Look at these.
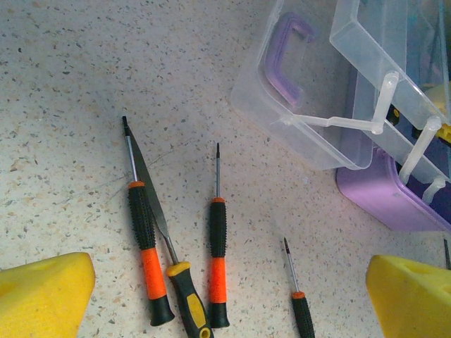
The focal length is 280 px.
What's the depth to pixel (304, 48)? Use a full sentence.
The camera is separated from pixel (304, 48) by 36.2 cm.
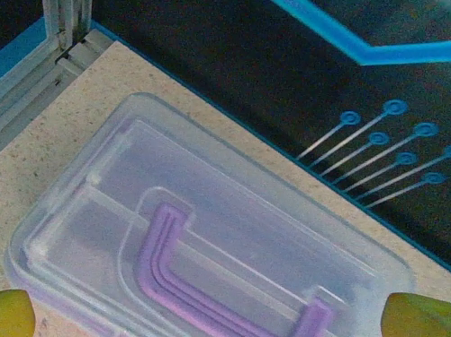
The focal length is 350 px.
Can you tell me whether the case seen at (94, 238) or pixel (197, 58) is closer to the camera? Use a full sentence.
In the depth comparison of the case seen at (94, 238) and pixel (197, 58), the closer one is the case seen at (94, 238).
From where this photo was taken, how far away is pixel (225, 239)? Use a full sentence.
From where the picture was taken, pixel (225, 239) is about 23.2 cm away.
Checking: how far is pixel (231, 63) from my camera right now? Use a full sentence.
From the lens, pixel (231, 63) is about 37.7 cm away.
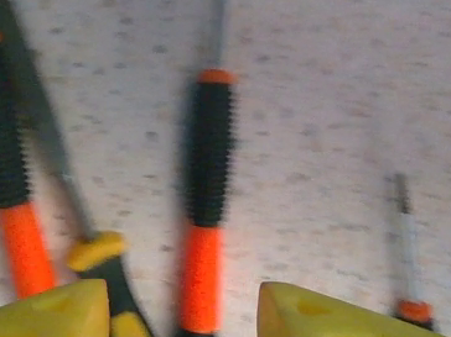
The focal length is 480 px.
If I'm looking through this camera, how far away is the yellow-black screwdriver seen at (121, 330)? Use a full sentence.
Judging by eye, the yellow-black screwdriver seen at (121, 330) is 13.7 cm from the camera.
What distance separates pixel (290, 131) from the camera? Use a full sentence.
The depth of pixel (290, 131) is 16.3 cm.
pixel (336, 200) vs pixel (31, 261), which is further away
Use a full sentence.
Of the two, pixel (336, 200) and pixel (31, 261), the farther is pixel (336, 200).
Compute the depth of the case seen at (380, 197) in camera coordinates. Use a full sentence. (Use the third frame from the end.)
Relative to the camera, the case seen at (380, 197) sits at a depth of 29.7 cm.
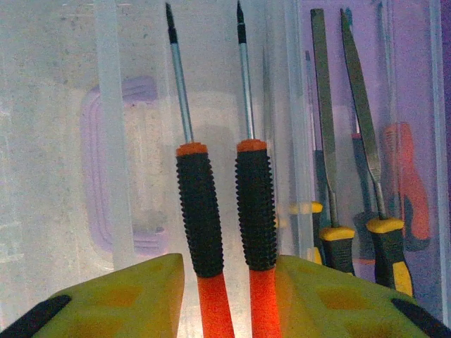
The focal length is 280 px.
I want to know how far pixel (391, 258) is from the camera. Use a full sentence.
Judging by eye, pixel (391, 258) is 14.1 cm from the camera.
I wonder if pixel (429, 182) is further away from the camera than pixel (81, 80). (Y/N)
Y
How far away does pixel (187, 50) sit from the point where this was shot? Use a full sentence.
Relative to the camera, pixel (187, 50) sits at a depth of 21.0 cm.
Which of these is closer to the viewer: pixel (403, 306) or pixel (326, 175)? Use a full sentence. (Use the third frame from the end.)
Of pixel (403, 306) and pixel (326, 175), the one in front from the camera's view is pixel (403, 306).
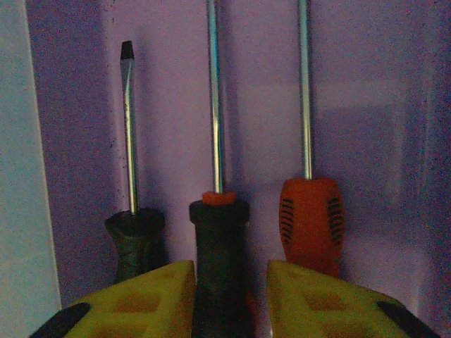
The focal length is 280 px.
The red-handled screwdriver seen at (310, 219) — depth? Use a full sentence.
The red-handled screwdriver seen at (310, 219) has a depth from the camera of 9.3 cm.
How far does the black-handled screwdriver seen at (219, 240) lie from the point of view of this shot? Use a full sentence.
From where the picture was taken, the black-handled screwdriver seen at (219, 240) is about 10.0 cm away.
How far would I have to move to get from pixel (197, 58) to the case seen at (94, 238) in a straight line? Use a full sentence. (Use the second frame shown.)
A string stretched from pixel (197, 58) to the case seen at (94, 238) would measure 24.8 cm.
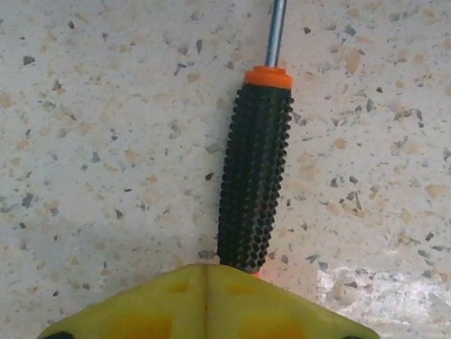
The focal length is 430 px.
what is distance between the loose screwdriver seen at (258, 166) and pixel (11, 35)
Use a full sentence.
The Euclidean distance from the loose screwdriver seen at (258, 166) to pixel (11, 35) measures 6.7 cm.
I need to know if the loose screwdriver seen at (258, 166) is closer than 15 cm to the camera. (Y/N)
Y
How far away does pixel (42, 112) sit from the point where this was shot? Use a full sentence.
The z-distance from the camera to pixel (42, 112) is 10.2 cm.
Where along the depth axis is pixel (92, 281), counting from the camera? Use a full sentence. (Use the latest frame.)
The distance from the camera to pixel (92, 281) is 11.1 cm.
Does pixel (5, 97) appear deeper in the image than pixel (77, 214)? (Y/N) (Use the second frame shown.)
Y
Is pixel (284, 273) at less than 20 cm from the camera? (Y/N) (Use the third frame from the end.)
Y
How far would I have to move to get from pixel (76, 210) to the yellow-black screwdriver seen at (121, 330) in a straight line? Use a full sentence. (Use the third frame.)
The vector from pixel (76, 210) to the yellow-black screwdriver seen at (121, 330) has a length of 3.6 cm.
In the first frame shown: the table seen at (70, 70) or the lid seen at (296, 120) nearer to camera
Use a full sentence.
The nearer to the camera, of the table seen at (70, 70) and the lid seen at (296, 120), is the table.
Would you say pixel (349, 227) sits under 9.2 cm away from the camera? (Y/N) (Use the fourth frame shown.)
N
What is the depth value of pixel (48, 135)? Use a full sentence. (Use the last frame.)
Pixel (48, 135) appears at a camera distance of 10.3 cm.
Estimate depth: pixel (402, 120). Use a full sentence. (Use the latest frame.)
In camera coordinates, pixel (402, 120) has a depth of 10.5 cm.
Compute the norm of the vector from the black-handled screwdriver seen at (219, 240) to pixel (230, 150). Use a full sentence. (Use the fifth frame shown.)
A straight line from the black-handled screwdriver seen at (219, 240) to pixel (230, 150) would be 4.0 cm long.
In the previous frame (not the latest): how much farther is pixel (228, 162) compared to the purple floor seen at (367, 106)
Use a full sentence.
How much farther pixel (228, 162) is than the purple floor seen at (367, 106) from the camera: 2.0 cm.
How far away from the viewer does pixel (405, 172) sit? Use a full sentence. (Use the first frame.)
Pixel (405, 172) appears at a camera distance of 26.4 cm.
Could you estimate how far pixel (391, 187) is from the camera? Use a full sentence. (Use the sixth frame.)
Judging by eye, pixel (391, 187) is 10.8 cm from the camera.
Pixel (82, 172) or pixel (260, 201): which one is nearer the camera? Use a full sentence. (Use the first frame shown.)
Weighing pixel (82, 172) against pixel (260, 201) for camera distance, the nearer is pixel (82, 172).
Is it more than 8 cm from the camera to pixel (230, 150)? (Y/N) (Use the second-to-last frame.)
Y
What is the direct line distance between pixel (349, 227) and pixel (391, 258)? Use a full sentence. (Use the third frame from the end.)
Going straight from pixel (349, 227) to pixel (391, 258) covers 2.7 cm.
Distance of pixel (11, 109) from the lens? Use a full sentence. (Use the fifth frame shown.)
The estimated depth of pixel (11, 109) from the camera is 17.3 cm.
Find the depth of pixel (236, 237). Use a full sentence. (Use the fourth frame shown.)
The range from the camera to pixel (236, 237) is 21.8 cm.
